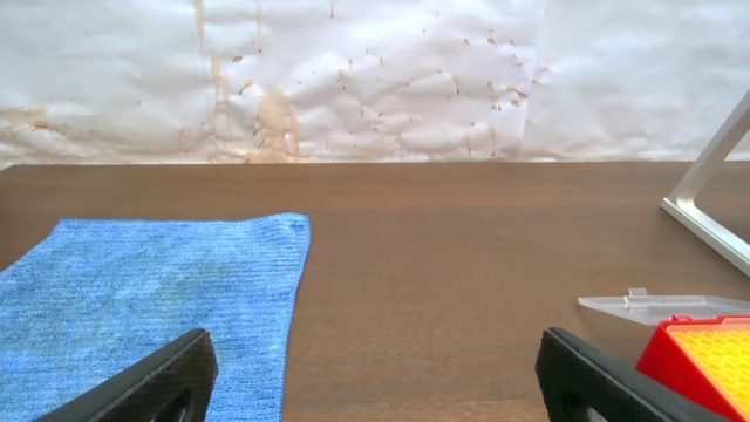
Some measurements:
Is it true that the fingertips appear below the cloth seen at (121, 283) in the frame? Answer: yes
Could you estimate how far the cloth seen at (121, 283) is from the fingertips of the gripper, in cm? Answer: 34.8 cm
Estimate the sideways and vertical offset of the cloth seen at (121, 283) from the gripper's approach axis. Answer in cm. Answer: 24.4 cm to the left, 14.4 cm down
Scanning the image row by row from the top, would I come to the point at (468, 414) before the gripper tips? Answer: no
